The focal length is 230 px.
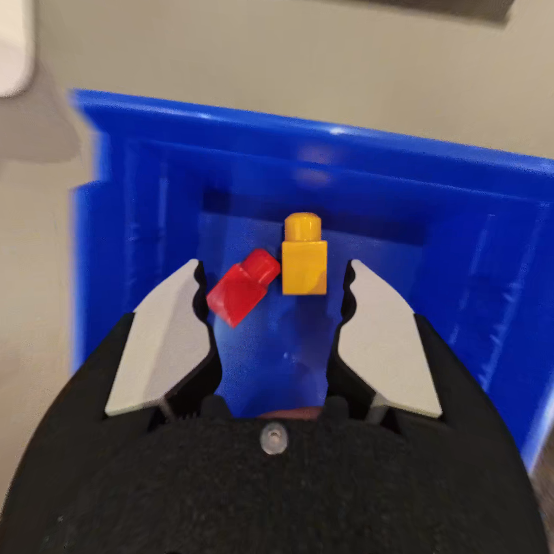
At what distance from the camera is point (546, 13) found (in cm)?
16.2

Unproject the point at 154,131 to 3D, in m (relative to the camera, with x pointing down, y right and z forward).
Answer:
(-0.063, -0.053, 0.100)

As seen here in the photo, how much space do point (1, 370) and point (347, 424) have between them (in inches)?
12.98

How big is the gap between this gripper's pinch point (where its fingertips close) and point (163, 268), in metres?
0.074

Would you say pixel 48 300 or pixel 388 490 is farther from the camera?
pixel 48 300

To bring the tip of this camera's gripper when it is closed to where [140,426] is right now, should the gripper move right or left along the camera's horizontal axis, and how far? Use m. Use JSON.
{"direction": "left", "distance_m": 0.032}

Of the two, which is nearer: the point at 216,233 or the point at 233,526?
the point at 233,526

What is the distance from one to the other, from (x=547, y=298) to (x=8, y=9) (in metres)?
0.379

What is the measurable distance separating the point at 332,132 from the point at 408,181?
5.1 cm

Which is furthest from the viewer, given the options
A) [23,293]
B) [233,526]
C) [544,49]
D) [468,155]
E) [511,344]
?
[23,293]

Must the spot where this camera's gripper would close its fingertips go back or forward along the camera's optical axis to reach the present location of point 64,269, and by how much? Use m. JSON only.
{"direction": "forward", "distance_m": 0.060}

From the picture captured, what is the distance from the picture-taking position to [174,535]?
0.123ft

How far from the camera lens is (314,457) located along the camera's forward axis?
46 mm

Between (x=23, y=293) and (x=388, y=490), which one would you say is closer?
(x=388, y=490)

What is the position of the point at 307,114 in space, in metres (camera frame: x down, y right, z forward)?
(-0.124, 0.024, 0.178)

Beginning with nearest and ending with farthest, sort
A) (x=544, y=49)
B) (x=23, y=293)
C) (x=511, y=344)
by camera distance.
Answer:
(x=511, y=344) → (x=544, y=49) → (x=23, y=293)

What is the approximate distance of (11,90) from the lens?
6.90 inches

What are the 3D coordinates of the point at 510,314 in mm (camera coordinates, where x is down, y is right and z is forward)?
(19, 122, 121)

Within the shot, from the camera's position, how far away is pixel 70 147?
186 millimetres

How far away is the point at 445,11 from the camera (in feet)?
0.537

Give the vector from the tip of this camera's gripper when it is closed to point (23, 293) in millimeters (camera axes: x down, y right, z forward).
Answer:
(24, -226, 64)

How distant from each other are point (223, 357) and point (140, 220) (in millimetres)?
139

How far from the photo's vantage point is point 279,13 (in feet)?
0.546

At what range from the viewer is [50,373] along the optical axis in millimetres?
220

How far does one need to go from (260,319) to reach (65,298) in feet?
0.574

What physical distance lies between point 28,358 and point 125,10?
300 mm

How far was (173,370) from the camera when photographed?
67 millimetres
